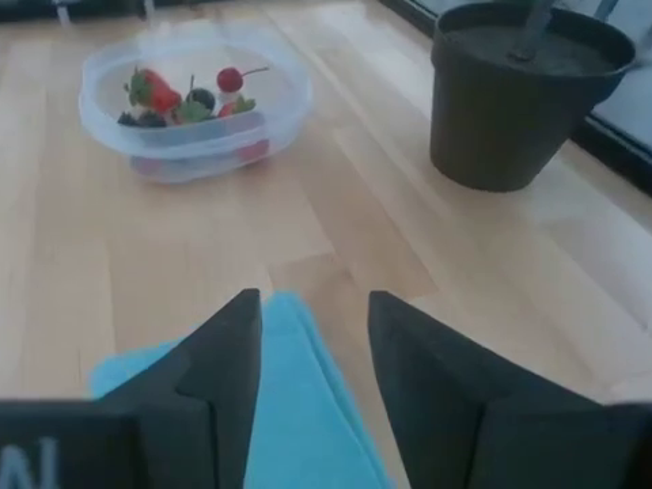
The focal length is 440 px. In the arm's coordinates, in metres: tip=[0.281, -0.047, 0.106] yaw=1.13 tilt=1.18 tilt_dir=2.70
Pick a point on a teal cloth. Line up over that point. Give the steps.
Teal cloth: pixel (313, 453)
Going straight down, the gripper lands at: (308, 465)
Gap right in the image ≈ 0.002 m
Gap up in the image ≈ 0.005 m
Image right, in the arm's axes = (cos(yaw), sin(yaw)) = (cos(1.13), sin(1.13)) = (0.427, 0.904)
Image up, in the arm's axes = (-sin(yaw), cos(yaw)) = (-0.904, 0.427)
Move = gap right × image right + gap up × image up = 0.002 × (0.427, 0.904) + 0.005 × (-0.904, 0.427) = (-0.004, 0.004) m
New position = tip + move = (0.281, -0.047) + (-0.004, 0.004) = (0.277, -0.043) m
Length of the move = √((-0.004)² + 0.004²) = 0.006 m
Lined up to begin with (within 0.02 m)? 0.006 < 0.02, so yes
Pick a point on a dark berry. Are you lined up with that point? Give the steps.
Dark berry: pixel (201, 95)
Going straight down, the gripper lands at: (308, 465)
Gap right in the image ≈ -0.077 m
Gap up in the image ≈ 0.289 m
Image right, in the arm's axes = (cos(yaw), sin(yaw)) = (cos(1.13), sin(1.13)) = (0.427, 0.904)
Image up, in the arm's axes = (-sin(yaw), cos(yaw)) = (-0.904, 0.427)
Move = gap right × image right + gap up × image up = -0.077 × (0.427, 0.904) + 0.289 × (-0.904, 0.427) = (-0.294, 0.054) m
New position = tip + move = (0.281, -0.047) + (-0.294, 0.054) = (-0.013, 0.007) m
Length of the move = √((-0.294)² + 0.054²) = 0.299 m
Lined up (within 0.02 m)? 0.299 ≥ 0.02, so no
